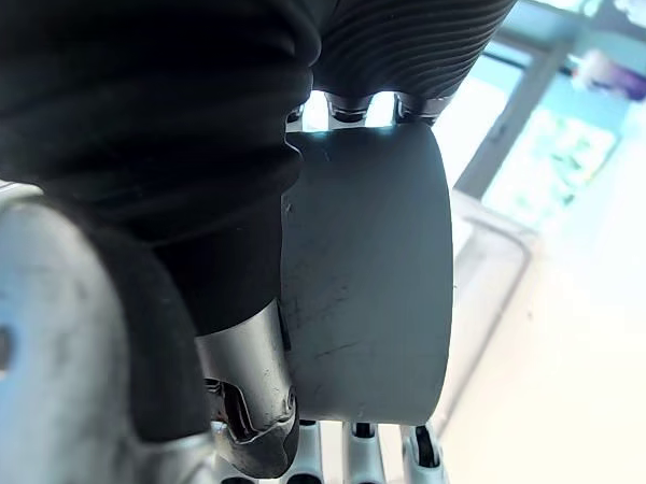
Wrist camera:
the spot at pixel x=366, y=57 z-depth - 8.4 centimeters
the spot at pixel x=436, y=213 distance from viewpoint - 9.8 centimeters
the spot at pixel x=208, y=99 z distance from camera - 4.9 centimeters
